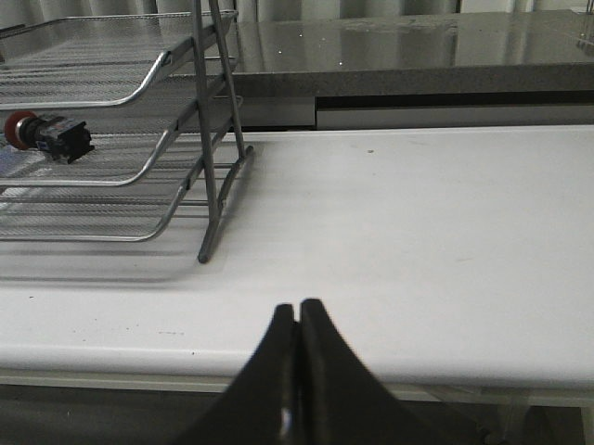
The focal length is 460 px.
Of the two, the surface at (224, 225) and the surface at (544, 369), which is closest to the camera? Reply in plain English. I'd say the surface at (544, 369).
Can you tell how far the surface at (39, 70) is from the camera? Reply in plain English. Roughly 48.7 cm.
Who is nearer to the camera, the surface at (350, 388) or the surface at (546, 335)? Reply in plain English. The surface at (350, 388) sits closer.
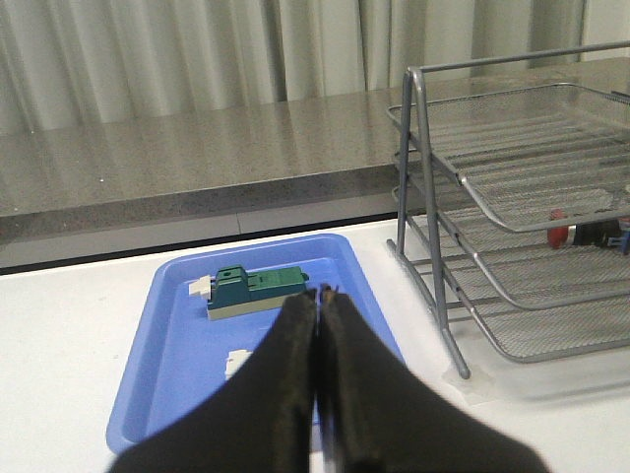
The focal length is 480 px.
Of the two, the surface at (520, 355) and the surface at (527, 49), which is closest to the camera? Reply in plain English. I'd say the surface at (520, 355).
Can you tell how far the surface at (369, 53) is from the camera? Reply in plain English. Roughly 123.3 cm.
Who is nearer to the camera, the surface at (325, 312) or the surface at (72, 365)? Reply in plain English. The surface at (325, 312) sits closer.
